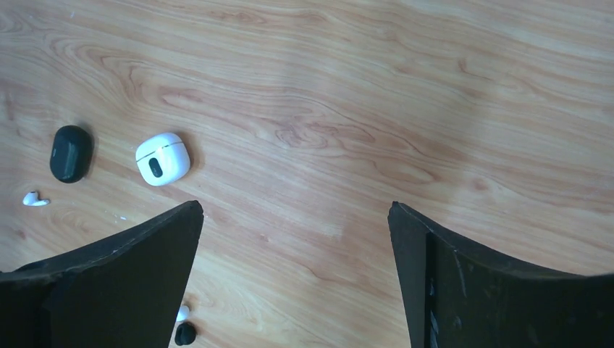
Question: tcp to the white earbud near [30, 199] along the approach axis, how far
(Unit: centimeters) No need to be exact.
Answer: 14 centimeters

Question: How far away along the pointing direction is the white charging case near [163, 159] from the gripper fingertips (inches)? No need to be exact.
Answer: 4 inches

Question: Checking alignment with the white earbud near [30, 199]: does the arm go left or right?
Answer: left

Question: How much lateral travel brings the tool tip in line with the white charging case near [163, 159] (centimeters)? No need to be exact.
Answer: left: 12 centimeters

